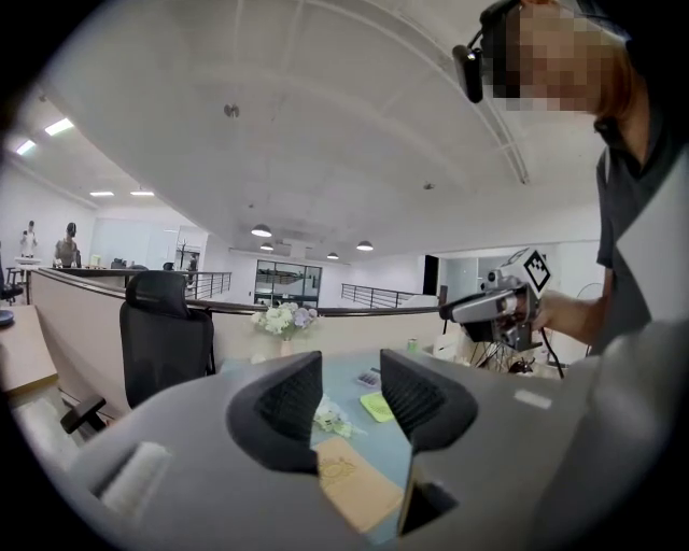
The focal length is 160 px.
Out of the spot at (250, 333) and the spot at (197, 297), which one is the farther away? Answer in a sentence. -> The farther one is the spot at (197, 297).
I want to know how far the spot at (290, 210) is from the camera. Tell me briefly. -> Looks like 4.4 m.
So is the spot at (436, 371) further from the camera than 0.09 m, would you say? -> no
Give the depth of the spot at (384, 341) relative to the camera. Tell me briefly. -> Around 1.0 m.
Need to know the nearer one: the spot at (335, 182) or the spot at (440, 277). Tell me briefly. -> the spot at (335, 182)
How far is the spot at (250, 333) away from the spot at (436, 371)? Answer in a sentence. -> I'd say 0.8 m.
Distance of the spot at (197, 297) relative to the spot at (384, 341)? Answer in a sentence. -> They're about 4.8 m apart.
